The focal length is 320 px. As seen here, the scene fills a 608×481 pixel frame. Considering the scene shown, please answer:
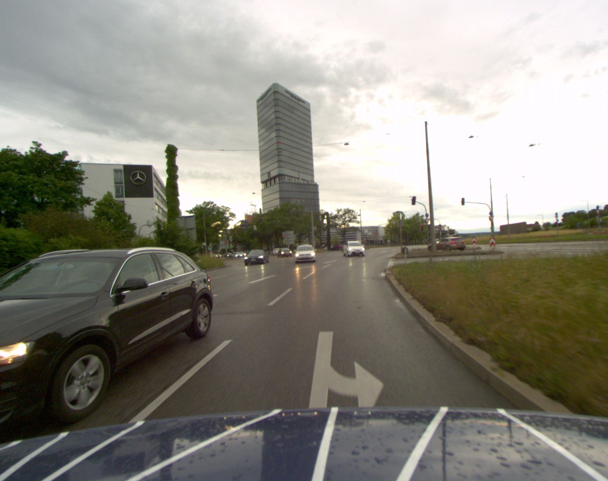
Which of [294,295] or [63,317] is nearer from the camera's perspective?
[63,317]

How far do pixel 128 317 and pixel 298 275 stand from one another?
42.9ft

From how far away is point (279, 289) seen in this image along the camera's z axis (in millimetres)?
12127

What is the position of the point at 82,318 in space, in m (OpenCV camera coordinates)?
(-2.16, 0.78, 3.45)

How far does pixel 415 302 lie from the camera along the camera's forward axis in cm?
738

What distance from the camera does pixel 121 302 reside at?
12.7ft

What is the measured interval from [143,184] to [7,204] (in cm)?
5003

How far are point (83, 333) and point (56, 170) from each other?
3796cm

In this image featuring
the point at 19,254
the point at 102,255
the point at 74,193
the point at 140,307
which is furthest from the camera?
the point at 74,193

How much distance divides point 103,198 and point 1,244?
57297 millimetres

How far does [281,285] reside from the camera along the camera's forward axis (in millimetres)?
13336

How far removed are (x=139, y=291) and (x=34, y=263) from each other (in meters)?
17.1

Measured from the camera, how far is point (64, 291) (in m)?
4.95

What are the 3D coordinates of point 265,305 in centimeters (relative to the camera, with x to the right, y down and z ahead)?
(-99, 180, 912)

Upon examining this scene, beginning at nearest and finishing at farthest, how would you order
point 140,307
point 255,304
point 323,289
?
point 140,307
point 255,304
point 323,289

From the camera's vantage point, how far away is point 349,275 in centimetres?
1550

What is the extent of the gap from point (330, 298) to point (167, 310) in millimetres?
5508

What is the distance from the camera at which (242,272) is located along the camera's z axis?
20.6 metres

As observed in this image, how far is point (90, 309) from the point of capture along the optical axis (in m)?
3.67

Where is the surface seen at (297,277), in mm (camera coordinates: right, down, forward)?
(-202, 1788, 15618)

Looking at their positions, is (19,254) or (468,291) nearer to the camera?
(468,291)

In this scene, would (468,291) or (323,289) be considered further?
(323,289)

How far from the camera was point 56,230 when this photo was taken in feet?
62.9
